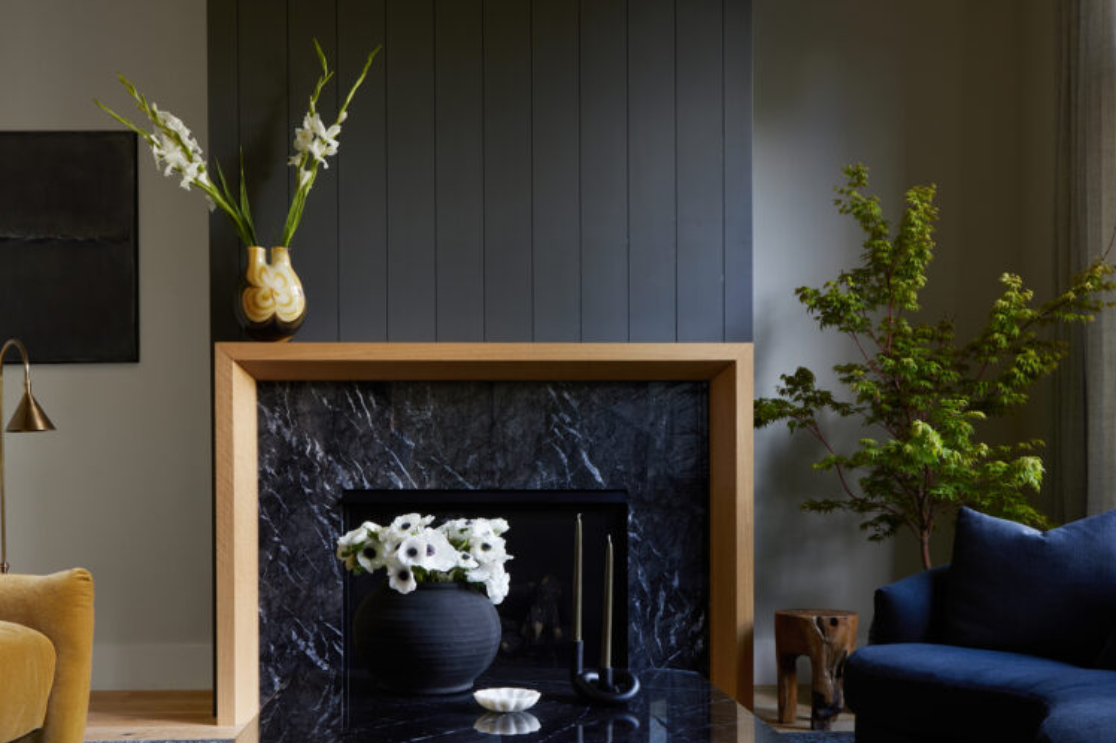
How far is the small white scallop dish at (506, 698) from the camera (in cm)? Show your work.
Opposite edges: (472, 695), (541, 695)
Physical span ≈ 13.5 cm
Span in pixels = 541 - 472 = 69 px
Focal length ≈ 1100 px
Distance from the camera = focal length × physical span / span in pixels = 1100 × 13.5 / 69 = 215.2 cm
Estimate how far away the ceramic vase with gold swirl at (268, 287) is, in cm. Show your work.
Opposite edges: (273, 247), (273, 340)
Physical span ≈ 31.0 cm
Span in pixels = 340 - 247 = 93 px
Distance from the camera = focal length × physical span / span in pixels = 1100 × 31.0 / 93 = 366.7 cm
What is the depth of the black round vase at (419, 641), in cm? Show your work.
Opposite edges: (353, 636), (501, 636)
Physical span ≈ 31.1 cm
Span in pixels = 501 - 353 = 148 px
Distance from the camera = focal length × physical span / span in pixels = 1100 × 31.1 / 148 = 231.1 cm
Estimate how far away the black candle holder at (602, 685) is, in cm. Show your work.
Opposite edges: (573, 645), (640, 690)
Physical span ≈ 16.9 cm
Span in pixels = √((640 - 573)² + (690 - 645)²) = 81 px
Distance from the camera = focal length × physical span / span in pixels = 1100 × 16.9 / 81 = 229.5 cm
